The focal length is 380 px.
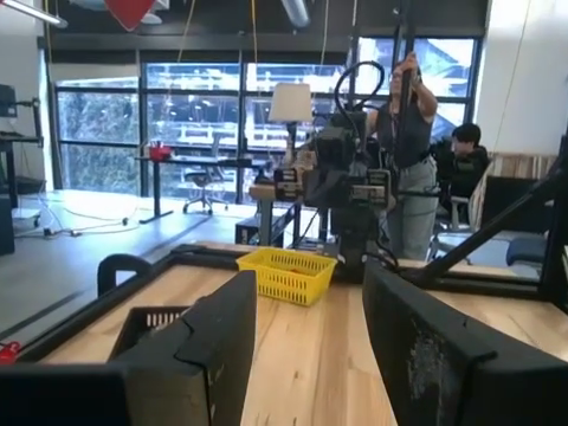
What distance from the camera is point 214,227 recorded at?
4565 mm

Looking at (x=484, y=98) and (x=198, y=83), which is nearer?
(x=484, y=98)

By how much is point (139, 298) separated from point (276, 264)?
25.4cm

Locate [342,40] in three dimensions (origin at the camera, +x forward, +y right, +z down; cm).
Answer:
(425.4, 64.7, -190.6)

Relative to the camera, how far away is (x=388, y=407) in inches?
15.59

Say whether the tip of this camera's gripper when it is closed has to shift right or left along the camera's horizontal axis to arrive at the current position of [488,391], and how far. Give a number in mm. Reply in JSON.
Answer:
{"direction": "right", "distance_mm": 20}

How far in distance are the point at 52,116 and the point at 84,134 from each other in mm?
482

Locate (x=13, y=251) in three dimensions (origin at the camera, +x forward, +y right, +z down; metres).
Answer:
(3.423, -2.462, 0.351)

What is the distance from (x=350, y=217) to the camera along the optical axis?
73.1 centimetres

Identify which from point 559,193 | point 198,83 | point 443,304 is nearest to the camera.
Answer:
point 443,304

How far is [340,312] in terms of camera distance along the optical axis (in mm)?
615

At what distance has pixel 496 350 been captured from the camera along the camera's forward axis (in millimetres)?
61

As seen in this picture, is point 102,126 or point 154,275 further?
point 102,126

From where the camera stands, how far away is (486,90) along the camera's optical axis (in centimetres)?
389.6

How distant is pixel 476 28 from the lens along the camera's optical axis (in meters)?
3.926

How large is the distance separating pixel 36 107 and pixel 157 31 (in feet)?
5.618

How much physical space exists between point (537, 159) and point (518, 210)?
12.646 feet

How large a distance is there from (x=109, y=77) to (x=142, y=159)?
1.073 m

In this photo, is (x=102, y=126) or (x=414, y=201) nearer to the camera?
(x=414, y=201)

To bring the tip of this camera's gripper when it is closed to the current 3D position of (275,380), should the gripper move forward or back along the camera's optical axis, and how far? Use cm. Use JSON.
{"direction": "forward", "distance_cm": 32.2}

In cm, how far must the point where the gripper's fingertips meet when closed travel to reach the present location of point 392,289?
2.6

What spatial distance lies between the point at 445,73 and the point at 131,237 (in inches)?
147.17

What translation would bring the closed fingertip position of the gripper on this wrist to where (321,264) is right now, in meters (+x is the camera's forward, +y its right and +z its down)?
(0.602, 0.060, 0.075)

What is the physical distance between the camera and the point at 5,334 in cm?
209.2

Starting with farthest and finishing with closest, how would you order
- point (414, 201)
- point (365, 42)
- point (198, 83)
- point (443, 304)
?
point (198, 83)
point (365, 42)
point (414, 201)
point (443, 304)

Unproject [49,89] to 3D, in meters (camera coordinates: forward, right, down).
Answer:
(4.778, -2.969, -1.562)

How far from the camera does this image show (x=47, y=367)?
3.5cm
